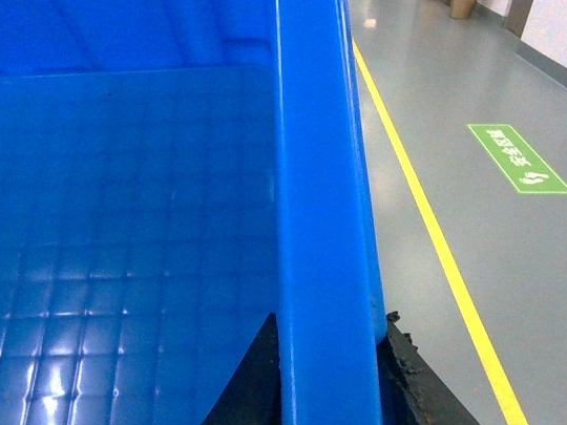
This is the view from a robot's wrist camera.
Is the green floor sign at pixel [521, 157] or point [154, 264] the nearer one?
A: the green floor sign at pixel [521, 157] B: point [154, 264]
B
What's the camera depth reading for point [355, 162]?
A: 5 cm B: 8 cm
B
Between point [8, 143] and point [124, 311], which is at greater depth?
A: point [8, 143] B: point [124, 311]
A
